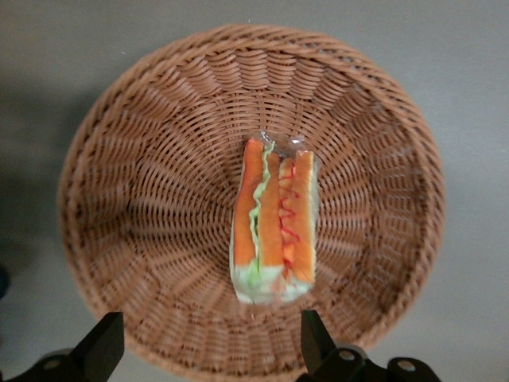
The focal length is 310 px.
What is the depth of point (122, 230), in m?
0.260
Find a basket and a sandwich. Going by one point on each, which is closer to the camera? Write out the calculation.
Basket: at (159, 200), depth: about 25.8 cm
Sandwich: at (274, 228), depth: about 18.6 cm
Depths: 18.6 < 25.8
Closer to the camera: sandwich
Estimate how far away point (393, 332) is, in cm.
33.2
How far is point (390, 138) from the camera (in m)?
0.231
